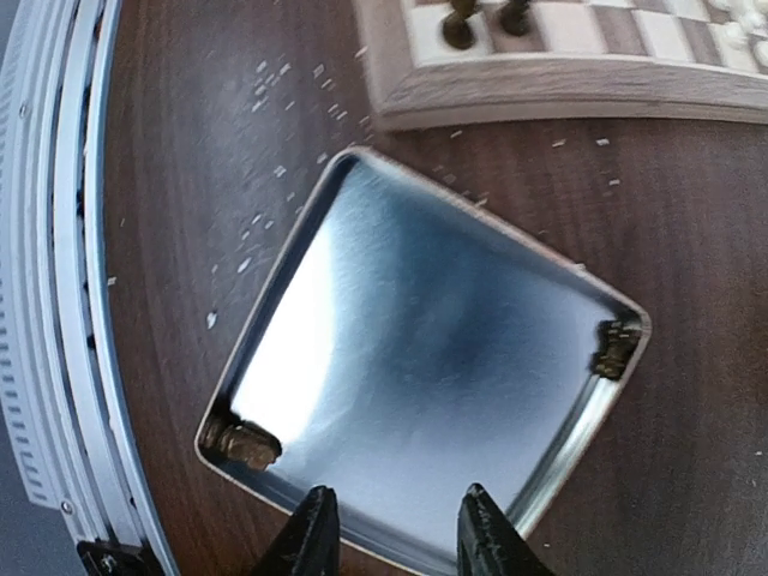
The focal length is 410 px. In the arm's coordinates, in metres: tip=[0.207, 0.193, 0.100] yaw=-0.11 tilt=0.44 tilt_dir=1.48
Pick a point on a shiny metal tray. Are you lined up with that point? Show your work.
Shiny metal tray: pixel (414, 353)
Spot straight below the gripper: (397, 408)
Gap right in the picture ~ 0.008 m
Gap up in the picture ~ 0.026 m
Picture right, in the arm's axes = (cos(yaw), sin(yaw)) = (cos(-0.11), sin(-0.11)) = (0.994, -0.110)
Picture up, in the arm's axes = (-sin(yaw), cos(yaw)) = (0.110, 0.994)
Move = gap right * picture right + gap up * picture up = 0.008 * (0.994, -0.110) + 0.026 * (0.110, 0.994) = (0.011, 0.025) m
Goal = tip + move = (0.207, 0.193) + (0.011, 0.025) = (0.218, 0.218) m
Distance to move = sqrt(0.011**2 + 0.025**2) = 0.027 m
Lined up (within 0.02 m)? 0.027 >= 0.02, so no
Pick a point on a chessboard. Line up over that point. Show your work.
Chessboard: pixel (609, 59)
Spot straight below the gripper: (397, 408)
Gap right in the picture ~ 0.104 m
Gap up in the picture ~ 0.161 m
Picture right, in the arm's axes = (cos(yaw), sin(yaw)) = (cos(-0.11), sin(-0.11)) = (0.994, -0.110)
Picture up, in the arm's axes = (-sin(yaw), cos(yaw)) = (0.110, 0.994)
Move = gap right * picture right + gap up * picture up = 0.104 * (0.994, -0.110) + 0.161 * (0.110, 0.994) = (0.121, 0.149) m
Goal = tip + move = (0.207, 0.193) + (0.121, 0.149) = (0.328, 0.342) m
Distance to move = sqrt(0.121**2 + 0.149**2) = 0.192 m
Lined up already (within 0.02 m)? 0.192 >= 0.02, so no
